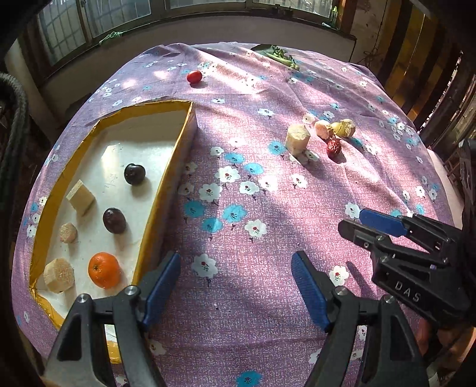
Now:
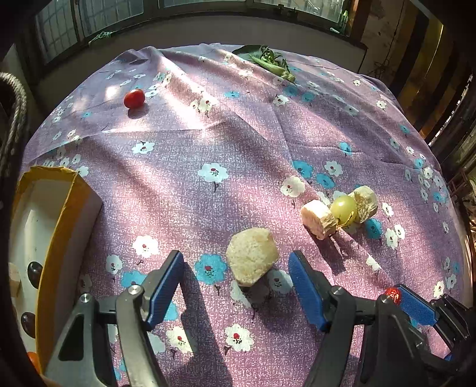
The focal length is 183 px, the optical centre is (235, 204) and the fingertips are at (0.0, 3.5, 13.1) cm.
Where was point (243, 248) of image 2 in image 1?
[295, 129]
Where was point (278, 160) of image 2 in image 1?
[299, 106]
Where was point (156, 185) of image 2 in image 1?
[238, 114]
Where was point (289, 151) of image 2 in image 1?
[303, 106]
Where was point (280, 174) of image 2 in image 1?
[301, 113]
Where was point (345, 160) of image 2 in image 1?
[335, 111]
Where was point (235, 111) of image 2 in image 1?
[270, 85]
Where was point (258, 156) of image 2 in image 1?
[288, 105]
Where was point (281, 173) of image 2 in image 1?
[301, 112]
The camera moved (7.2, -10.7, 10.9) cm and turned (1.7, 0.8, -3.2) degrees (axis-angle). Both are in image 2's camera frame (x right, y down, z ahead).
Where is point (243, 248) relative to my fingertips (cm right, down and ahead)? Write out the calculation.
Match in image 1: (295, 129)
Lens distortion: too large to triangulate
Estimated depth ≈ 9.9 cm
Right of the camera = (x - centre x) × depth / focal length = (243 - 235) × 9.9 / 183 = 0.4 cm
Down from the camera = (y - centre y) × depth / focal length = (248 - 204) × 9.9 / 183 = 2.4 cm
From the fingertips = (right, down, depth) - fingertips = (0.4, 2.4, 9.9) - (0.0, 3.5, 13.1) = (0.4, -1.1, -3.2) cm
Is that point where the fingertips would close? no
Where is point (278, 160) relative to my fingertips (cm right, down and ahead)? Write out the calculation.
Match in image 1: (299, 106)
Lens distortion: too large to triangulate
Estimated depth ≈ 14.8 cm
Right of the camera ≈ 3.7 cm
Down from the camera ≈ -3.8 cm
From the fingertips = (right, down, depth) - fingertips = (3.7, -3.8, 14.8) - (0.0, 3.5, 13.1) = (3.7, -7.3, 1.7) cm
Is that point where the fingertips would close? no
